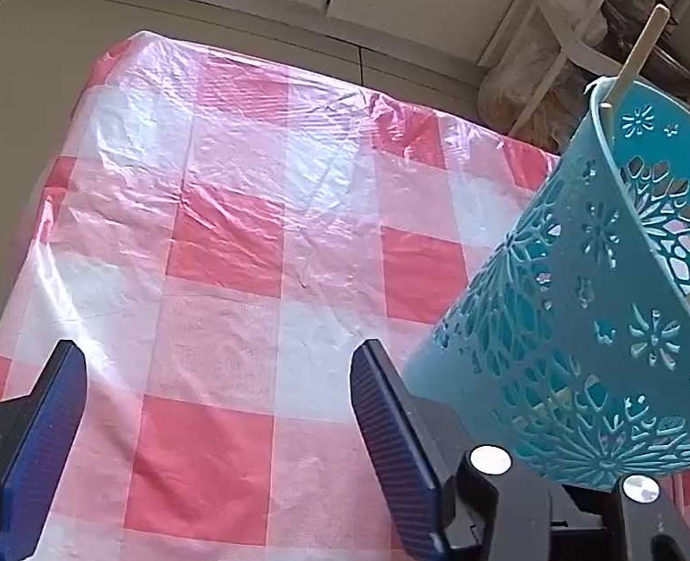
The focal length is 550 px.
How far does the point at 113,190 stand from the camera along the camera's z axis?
0.799 ft

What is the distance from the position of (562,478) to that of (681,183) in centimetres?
12.7

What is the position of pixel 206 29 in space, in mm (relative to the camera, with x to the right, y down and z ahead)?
(-267, -507, 1003)

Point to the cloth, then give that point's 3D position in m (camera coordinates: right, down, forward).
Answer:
(219, 257), at (-0.058, -0.011, 0.252)

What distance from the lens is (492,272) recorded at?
19.3cm

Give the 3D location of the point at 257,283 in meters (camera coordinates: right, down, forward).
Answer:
(-0.041, 0.001, 0.254)

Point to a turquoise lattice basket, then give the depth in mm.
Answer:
[620,337], 130 mm

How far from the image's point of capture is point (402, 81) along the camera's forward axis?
114.2 centimetres

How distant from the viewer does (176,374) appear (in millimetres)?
216

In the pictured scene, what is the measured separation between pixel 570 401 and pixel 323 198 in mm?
185

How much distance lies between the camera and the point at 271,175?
290 mm

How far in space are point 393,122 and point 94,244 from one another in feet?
0.70

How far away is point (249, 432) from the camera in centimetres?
21.7

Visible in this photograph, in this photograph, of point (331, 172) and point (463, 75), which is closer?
point (331, 172)

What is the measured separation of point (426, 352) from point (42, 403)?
17.4 cm

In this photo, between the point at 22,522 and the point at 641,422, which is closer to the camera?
the point at 22,522

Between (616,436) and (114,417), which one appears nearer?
(616,436)

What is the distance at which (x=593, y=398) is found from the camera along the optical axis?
144 millimetres

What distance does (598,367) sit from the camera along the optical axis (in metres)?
0.14
